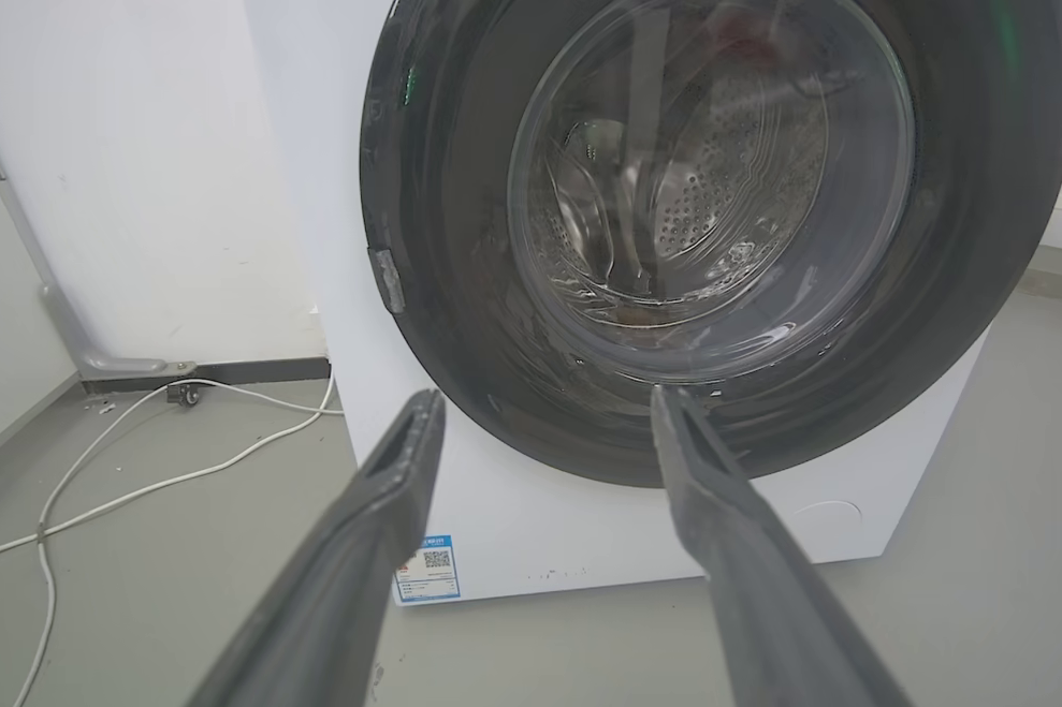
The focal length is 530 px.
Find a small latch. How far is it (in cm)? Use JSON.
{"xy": [388, 282], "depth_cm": 38.5}
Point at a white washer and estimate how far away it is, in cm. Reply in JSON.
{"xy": [521, 527], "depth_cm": 58.5}
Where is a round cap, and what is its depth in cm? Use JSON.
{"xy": [826, 513], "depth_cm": 62.9}
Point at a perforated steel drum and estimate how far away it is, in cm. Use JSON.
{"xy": [702, 203], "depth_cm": 47.1}
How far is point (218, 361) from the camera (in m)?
1.135
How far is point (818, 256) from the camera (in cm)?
46.7
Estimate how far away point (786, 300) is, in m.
0.484
